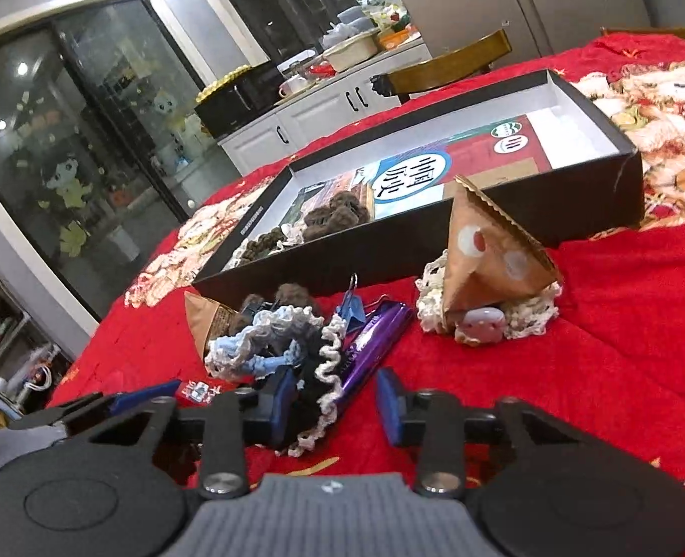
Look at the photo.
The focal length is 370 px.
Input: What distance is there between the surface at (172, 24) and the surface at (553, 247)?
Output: 2796 mm
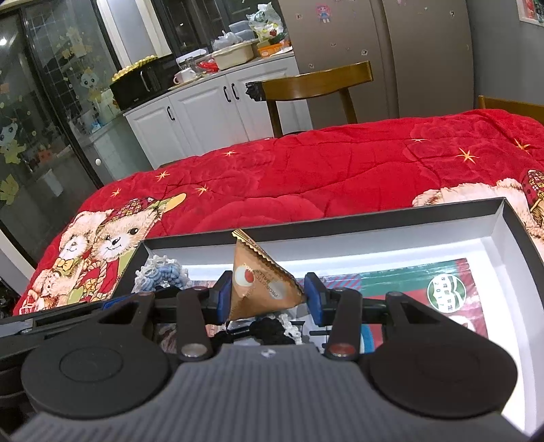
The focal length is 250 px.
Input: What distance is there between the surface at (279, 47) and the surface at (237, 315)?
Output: 1678 mm
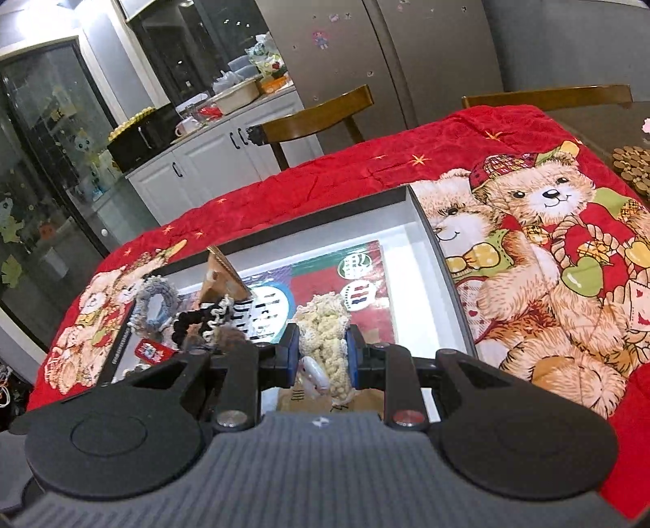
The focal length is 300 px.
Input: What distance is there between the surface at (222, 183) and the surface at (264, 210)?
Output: 1551 mm
